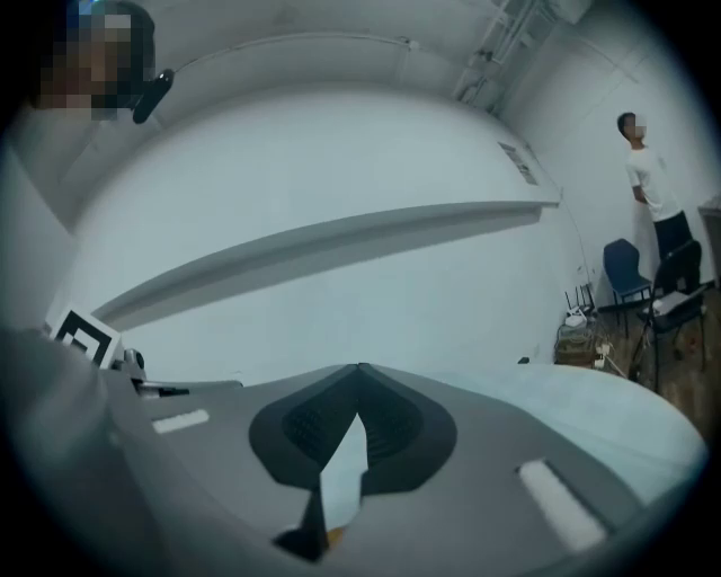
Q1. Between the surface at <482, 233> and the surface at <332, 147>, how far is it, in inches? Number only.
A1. 44.7

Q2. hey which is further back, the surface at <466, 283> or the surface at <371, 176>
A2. surface at <466, 283>

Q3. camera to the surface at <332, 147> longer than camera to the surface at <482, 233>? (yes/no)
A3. no

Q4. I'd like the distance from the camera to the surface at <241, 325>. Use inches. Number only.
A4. 27.4

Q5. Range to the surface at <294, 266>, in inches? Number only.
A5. 31.4

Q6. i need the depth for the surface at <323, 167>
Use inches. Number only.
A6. 29.9

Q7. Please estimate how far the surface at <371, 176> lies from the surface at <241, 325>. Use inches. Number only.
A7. 38.3

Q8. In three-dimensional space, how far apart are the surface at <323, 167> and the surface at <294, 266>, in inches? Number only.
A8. 20.9

